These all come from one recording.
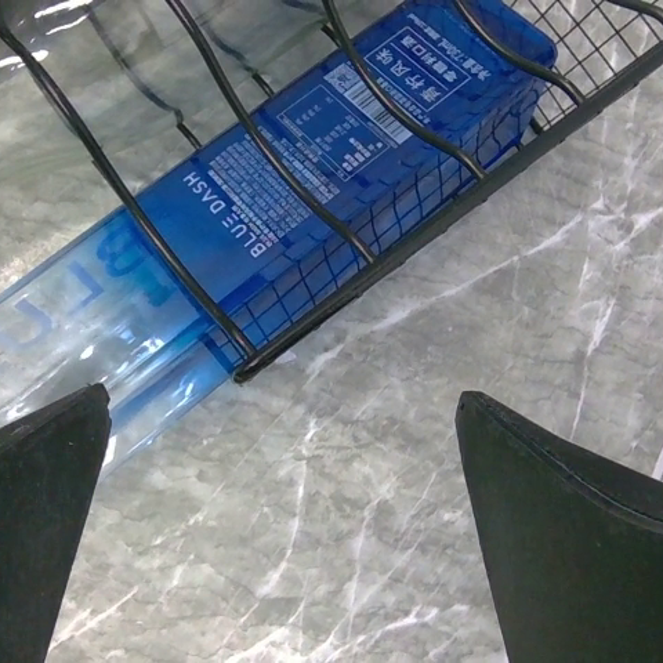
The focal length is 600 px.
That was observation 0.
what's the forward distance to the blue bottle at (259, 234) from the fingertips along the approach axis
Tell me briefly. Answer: 74 mm ahead.
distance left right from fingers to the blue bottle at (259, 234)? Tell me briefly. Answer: Should be 9 mm to the left.
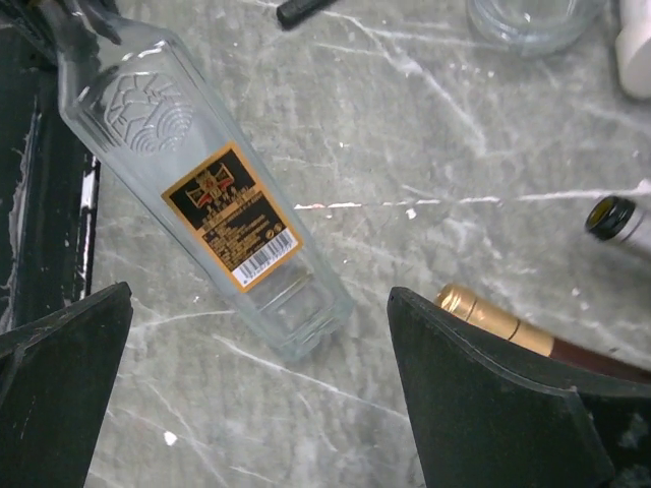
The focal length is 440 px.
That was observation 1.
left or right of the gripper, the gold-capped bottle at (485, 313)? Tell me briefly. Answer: Right, no doubt.
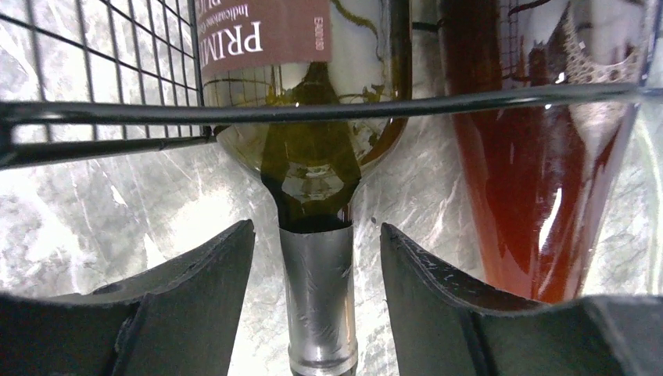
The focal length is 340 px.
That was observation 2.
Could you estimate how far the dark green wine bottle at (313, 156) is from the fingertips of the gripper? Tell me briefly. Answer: 52 mm.
